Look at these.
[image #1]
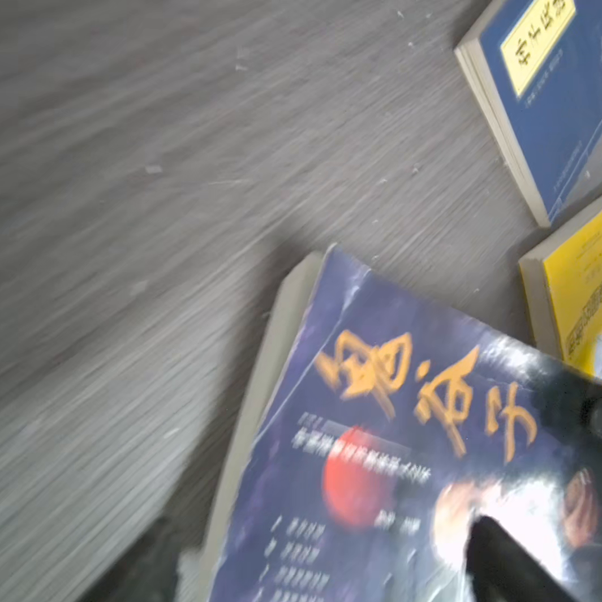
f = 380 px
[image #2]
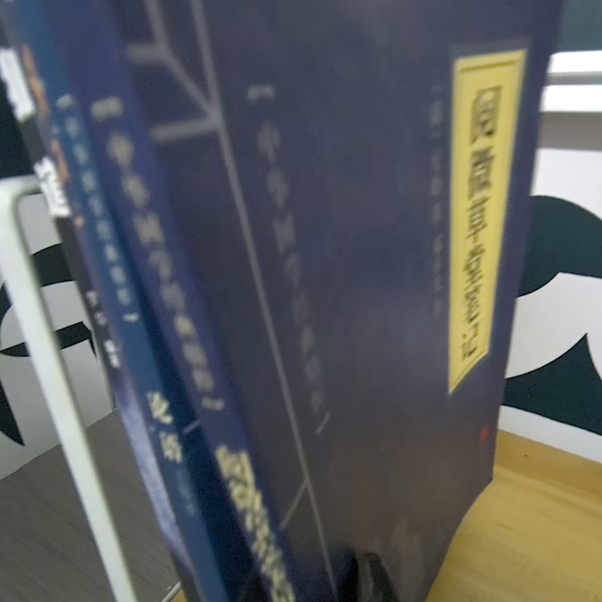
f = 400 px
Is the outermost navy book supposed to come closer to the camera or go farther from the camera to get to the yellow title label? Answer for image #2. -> Farther.
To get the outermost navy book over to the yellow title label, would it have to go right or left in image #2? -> Right.
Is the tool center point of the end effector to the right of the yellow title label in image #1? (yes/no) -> No.
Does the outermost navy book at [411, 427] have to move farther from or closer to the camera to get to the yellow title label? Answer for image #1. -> Farther.
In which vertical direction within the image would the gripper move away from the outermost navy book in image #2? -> Down.
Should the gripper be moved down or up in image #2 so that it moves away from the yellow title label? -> Down.
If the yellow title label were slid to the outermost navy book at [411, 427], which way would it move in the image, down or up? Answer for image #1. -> Down.
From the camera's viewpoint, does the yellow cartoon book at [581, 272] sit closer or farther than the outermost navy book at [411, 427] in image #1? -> Farther.
